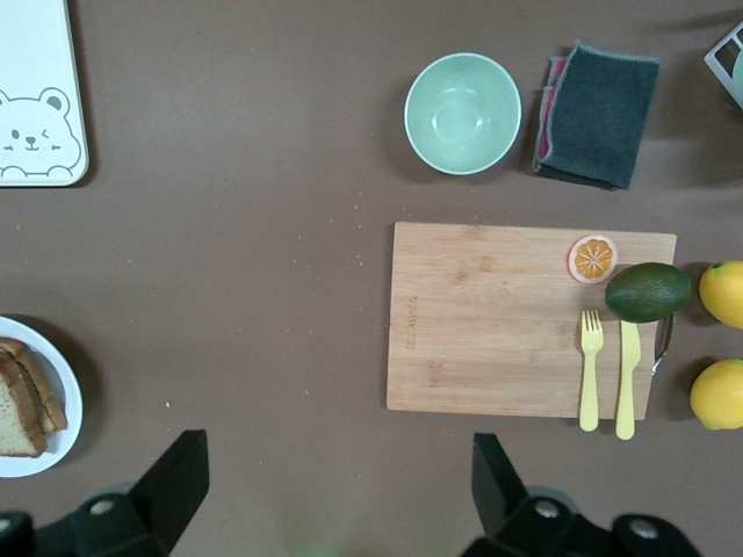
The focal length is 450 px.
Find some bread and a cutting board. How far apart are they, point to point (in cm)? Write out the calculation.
Bread: at (50, 414), depth ~ 56.6 cm
Cutting board: at (485, 306), depth ~ 54.0 cm
Gap across the image ~ 56.3 cm
Depth gap = 56.6 - 54.0 = 2.6 cm
Straight-line distance = sqrt(gap across the image**2 + depth gap**2) = sqrt(56.3**2 + 2.6**2) = 56.4 cm
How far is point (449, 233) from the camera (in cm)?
52.4
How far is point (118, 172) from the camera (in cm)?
53.6
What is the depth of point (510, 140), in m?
0.460
